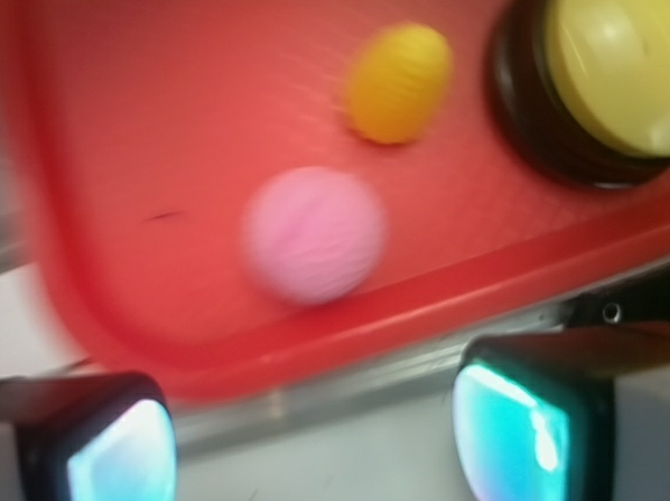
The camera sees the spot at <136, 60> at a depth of 6.2 in.
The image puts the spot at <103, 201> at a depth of 6.1 in.
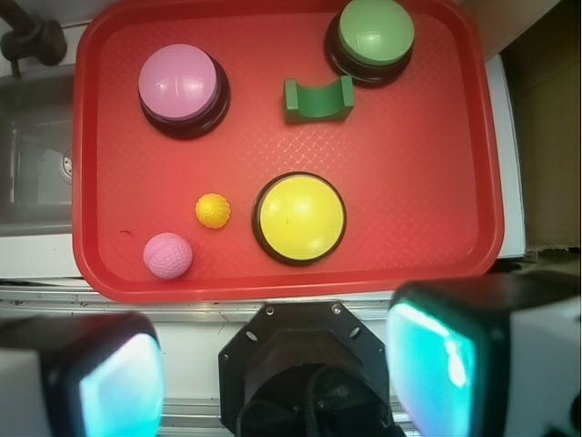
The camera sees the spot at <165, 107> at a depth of 10.8 in.
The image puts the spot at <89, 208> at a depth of 11.6 in.
